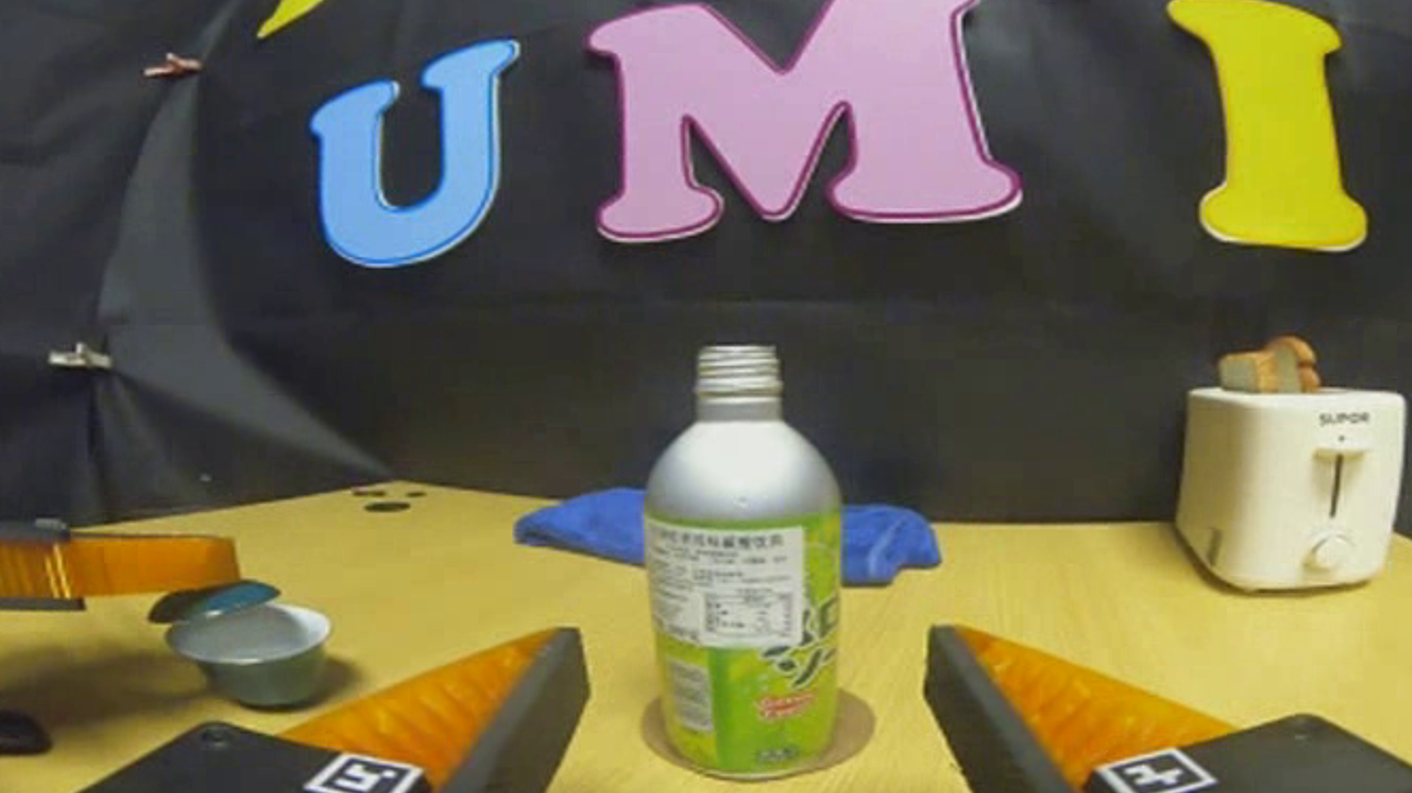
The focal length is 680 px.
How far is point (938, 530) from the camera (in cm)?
60.5
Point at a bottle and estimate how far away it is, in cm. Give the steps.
Location: (745, 600)
Edge pixels: (643, 564), (843, 564)
Size in the image = 843 - 643 = 200 px
True size ≈ 7.2 cm
Distance from the camera = focal length · true size / size in the image = 680 · 7.2 / 200 = 24.5 cm
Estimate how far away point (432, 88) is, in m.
0.582
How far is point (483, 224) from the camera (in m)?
0.645
